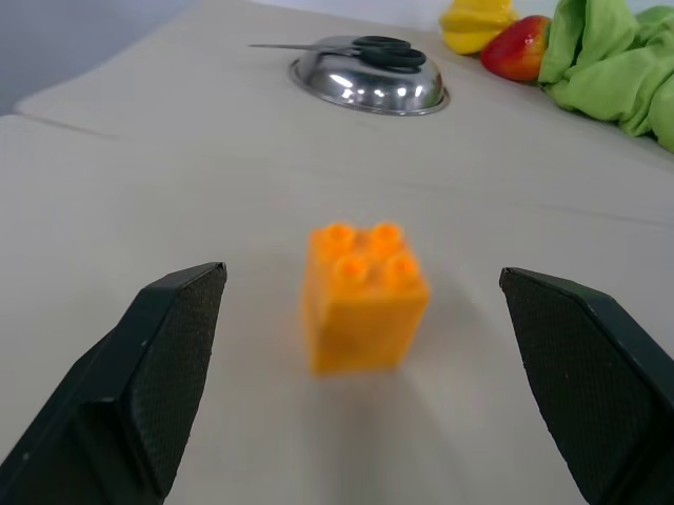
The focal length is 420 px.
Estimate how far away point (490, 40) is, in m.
0.480
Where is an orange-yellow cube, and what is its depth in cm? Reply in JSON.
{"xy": [362, 295], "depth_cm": 12.5}
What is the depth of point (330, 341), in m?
0.134
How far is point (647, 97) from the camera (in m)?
0.360
